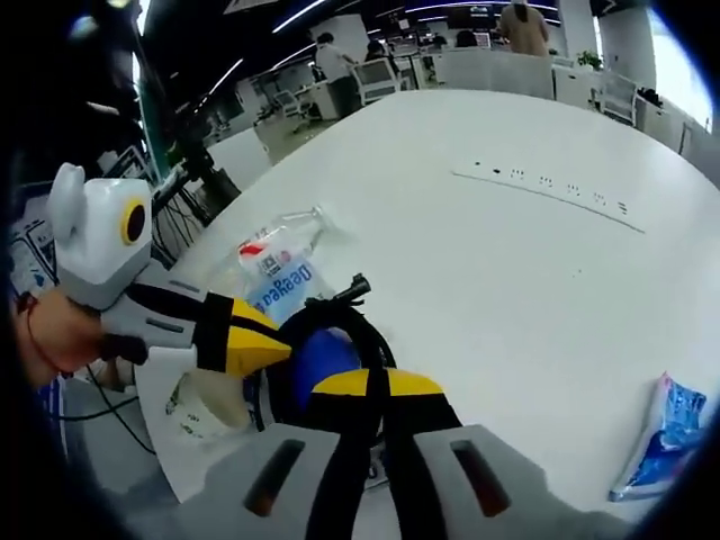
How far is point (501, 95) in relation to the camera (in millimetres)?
531

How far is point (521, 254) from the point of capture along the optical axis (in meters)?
0.189

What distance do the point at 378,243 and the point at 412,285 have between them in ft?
0.216

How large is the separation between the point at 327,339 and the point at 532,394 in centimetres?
14.8

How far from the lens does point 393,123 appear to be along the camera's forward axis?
49.9cm

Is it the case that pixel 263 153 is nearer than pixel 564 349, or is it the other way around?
pixel 564 349

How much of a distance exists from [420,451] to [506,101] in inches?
29.91

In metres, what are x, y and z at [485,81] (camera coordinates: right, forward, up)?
(1.158, 1.696, 1.856)

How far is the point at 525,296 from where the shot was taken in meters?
0.164

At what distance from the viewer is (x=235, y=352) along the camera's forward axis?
4.45 inches

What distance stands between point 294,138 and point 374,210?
159.79 inches

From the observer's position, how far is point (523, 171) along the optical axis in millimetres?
263

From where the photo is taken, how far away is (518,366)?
134mm

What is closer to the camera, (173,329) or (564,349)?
(173,329)

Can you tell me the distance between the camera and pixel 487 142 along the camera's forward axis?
0.334 metres

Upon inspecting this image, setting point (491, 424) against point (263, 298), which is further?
point (263, 298)

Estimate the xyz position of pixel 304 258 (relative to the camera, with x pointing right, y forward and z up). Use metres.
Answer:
(-0.068, 0.230, 0.004)

